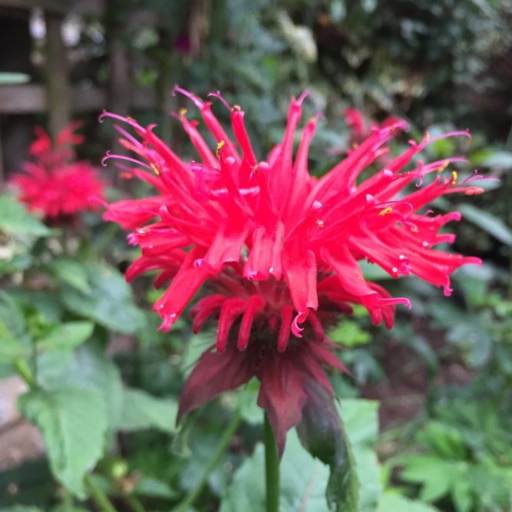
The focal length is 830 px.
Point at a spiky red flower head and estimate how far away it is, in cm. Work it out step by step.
Pixel: (277, 247)
Endpoints: (130, 241), (477, 259)
Apparent size = √((477 − 130)² + (259 − 241)²) = 347 px
Physical size ≈ 6.4 cm
Distance = focal length × physical size / apparent size = 830 × 6.4 / 347 = 15.3 cm
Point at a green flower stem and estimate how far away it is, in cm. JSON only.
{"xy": [203, 479], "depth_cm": 19.4}
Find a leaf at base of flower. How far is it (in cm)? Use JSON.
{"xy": [337, 457], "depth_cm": 14.8}
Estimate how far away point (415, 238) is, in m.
0.16
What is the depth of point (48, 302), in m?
0.25
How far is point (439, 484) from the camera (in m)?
0.25
